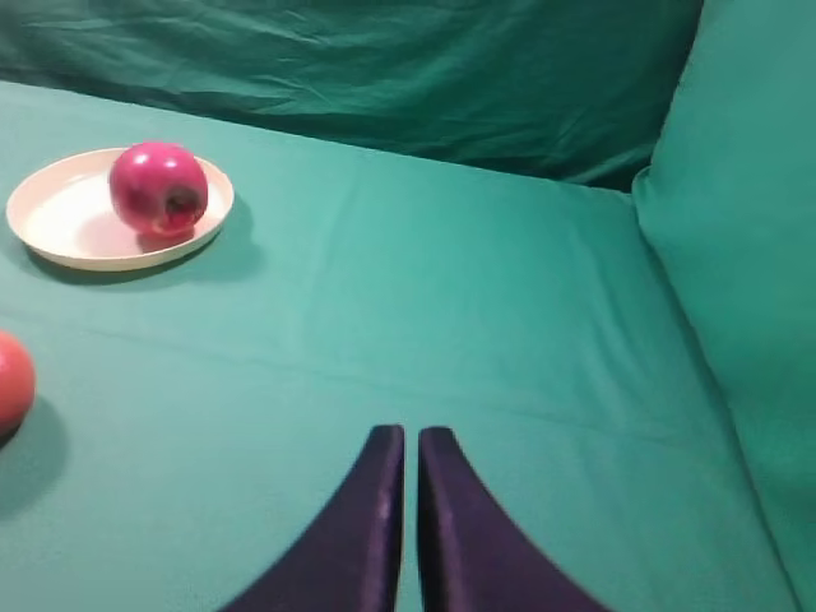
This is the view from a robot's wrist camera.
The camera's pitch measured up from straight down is 49°.
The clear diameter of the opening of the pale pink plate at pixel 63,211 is 17 cm.
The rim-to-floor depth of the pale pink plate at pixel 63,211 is 2 cm.
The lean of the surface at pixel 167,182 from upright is 27°.
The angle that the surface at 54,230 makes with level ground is 3°.
